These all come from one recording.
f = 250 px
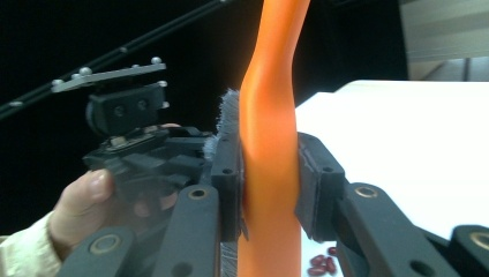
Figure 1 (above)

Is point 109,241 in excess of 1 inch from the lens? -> yes
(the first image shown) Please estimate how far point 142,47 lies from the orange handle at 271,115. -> 44.5 inches
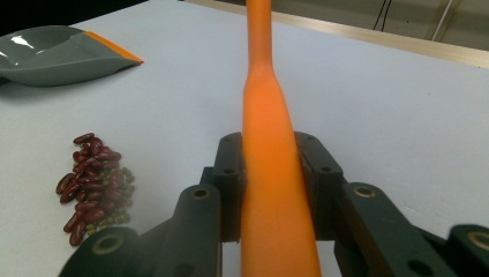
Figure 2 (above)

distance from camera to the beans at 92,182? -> 6.7 inches
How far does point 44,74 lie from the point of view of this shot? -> 10.5 inches
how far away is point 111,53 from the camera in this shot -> 13.2 inches
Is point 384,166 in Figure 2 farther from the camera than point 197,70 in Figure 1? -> no
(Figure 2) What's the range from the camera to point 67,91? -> 11.1 inches
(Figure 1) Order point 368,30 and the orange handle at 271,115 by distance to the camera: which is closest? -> the orange handle at 271,115
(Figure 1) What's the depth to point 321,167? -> 3.0 inches
